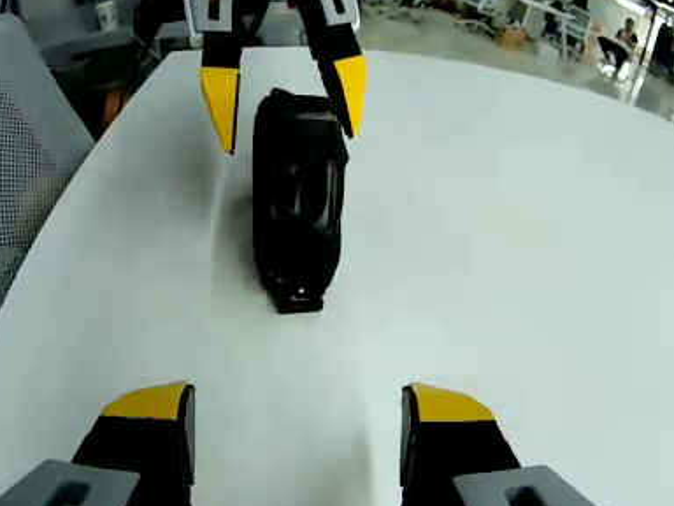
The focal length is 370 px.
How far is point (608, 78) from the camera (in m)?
3.263
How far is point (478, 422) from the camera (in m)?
0.075
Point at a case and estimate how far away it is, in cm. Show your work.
Position in the image: (299, 197)
Opposite edges: (253, 201), (343, 203)
Apparent size = √((343 - 253)² + (203 - 201)²) = 90 px
True size ≈ 4.4 cm
Distance = focal length × true size / apparent size = 370 × 4.4 / 90 = 18.1 cm
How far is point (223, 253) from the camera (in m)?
0.217
